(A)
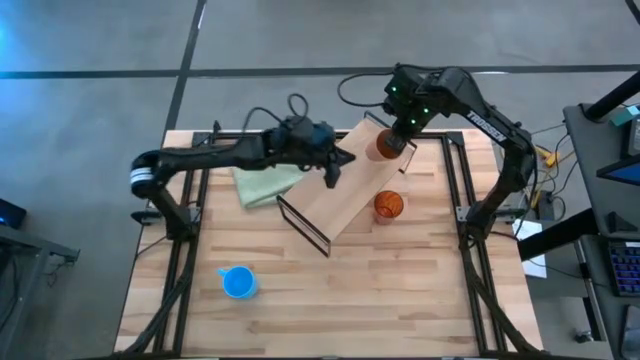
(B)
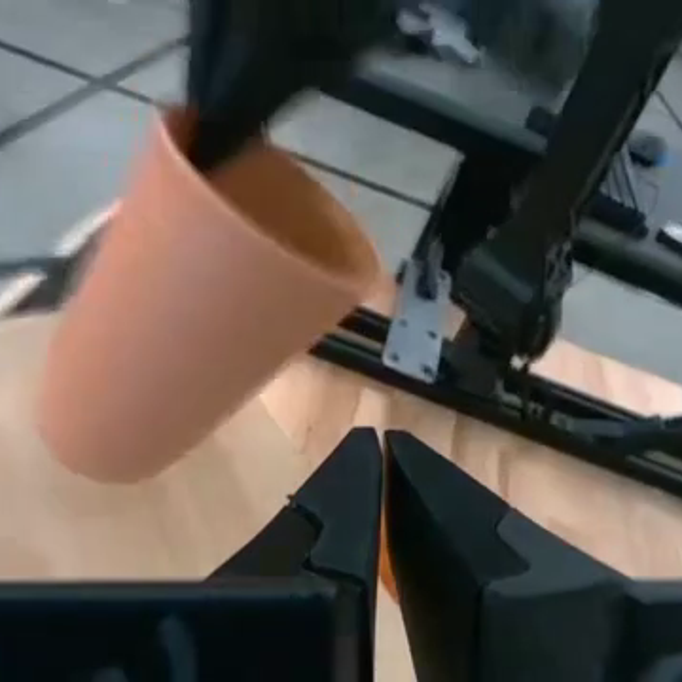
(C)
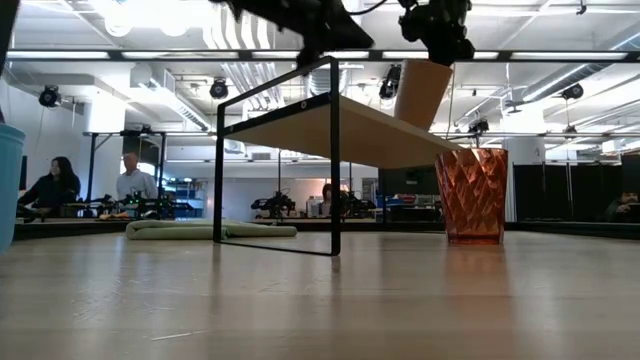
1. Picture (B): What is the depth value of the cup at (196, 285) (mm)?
171 mm
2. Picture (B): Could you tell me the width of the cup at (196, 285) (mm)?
71 mm
